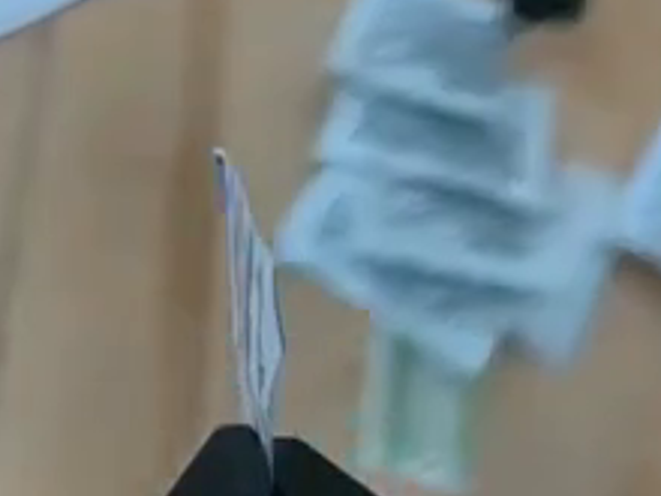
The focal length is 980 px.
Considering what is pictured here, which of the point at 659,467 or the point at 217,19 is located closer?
the point at 659,467

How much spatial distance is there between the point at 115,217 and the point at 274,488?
5.42 inches

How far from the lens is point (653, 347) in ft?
0.798

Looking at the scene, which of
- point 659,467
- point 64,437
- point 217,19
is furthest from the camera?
point 217,19

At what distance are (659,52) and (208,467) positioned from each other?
243 millimetres

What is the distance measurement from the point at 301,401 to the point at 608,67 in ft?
0.468

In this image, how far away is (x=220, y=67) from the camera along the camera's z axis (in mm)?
248

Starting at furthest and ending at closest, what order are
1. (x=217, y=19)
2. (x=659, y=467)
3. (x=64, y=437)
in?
1. (x=217, y=19)
2. (x=659, y=467)
3. (x=64, y=437)

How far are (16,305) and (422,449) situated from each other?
91mm

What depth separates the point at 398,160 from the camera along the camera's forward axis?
24.0 centimetres

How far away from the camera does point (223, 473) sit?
92mm

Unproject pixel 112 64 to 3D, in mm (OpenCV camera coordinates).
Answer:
(-54, -45, 239)

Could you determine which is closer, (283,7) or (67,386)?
(67,386)

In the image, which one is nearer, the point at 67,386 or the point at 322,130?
the point at 67,386

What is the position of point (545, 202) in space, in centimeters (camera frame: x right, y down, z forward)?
(5.1, -1.1, 24.8)

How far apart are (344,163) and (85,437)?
0.092 metres

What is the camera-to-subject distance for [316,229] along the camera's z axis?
0.229 metres

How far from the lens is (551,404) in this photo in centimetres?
22.6

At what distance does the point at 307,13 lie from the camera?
10.49 inches

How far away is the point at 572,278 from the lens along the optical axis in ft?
0.800

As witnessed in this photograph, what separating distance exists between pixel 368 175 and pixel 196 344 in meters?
0.061

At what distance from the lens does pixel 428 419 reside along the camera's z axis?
214mm

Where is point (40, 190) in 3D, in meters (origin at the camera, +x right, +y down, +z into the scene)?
(-0.066, -0.013, 0.215)
